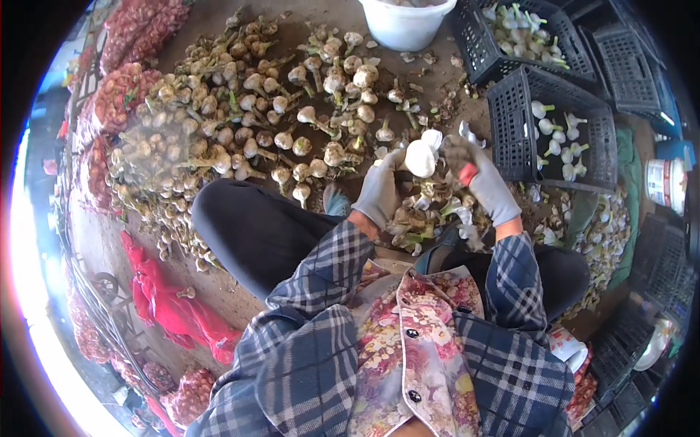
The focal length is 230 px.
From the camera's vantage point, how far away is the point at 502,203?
11.63 inches

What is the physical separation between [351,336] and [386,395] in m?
0.08

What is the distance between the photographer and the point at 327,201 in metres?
0.66

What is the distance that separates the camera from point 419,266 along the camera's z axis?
607 mm

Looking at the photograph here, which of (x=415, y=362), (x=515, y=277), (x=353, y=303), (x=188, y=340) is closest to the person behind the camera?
(x=415, y=362)

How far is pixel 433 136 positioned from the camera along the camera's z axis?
1.017 feet

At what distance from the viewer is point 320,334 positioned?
0.562ft

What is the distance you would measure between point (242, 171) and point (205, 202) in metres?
0.39

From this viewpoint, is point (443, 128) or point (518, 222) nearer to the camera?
point (518, 222)

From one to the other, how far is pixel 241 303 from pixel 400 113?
97.8cm

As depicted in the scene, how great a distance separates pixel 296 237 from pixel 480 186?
1.056 feet

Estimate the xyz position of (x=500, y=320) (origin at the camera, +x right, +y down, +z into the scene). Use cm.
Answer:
(22.8, 15.8, 28.8)

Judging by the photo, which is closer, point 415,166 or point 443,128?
point 415,166

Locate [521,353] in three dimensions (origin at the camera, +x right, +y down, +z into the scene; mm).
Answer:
(163, 131, 154)

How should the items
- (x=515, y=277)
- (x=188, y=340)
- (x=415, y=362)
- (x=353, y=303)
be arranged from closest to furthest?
1. (x=415, y=362)
2. (x=515, y=277)
3. (x=353, y=303)
4. (x=188, y=340)

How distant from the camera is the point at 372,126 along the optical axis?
0.62 m

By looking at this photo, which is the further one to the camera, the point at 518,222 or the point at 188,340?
the point at 188,340

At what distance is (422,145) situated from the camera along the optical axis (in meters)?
0.32

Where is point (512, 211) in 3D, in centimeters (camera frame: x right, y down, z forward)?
(23.8, -1.9, 29.2)

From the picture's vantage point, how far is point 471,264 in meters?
0.54

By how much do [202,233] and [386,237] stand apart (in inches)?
19.86

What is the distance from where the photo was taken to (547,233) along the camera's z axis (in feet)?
1.91

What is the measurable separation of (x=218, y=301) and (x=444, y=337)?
105.2 cm
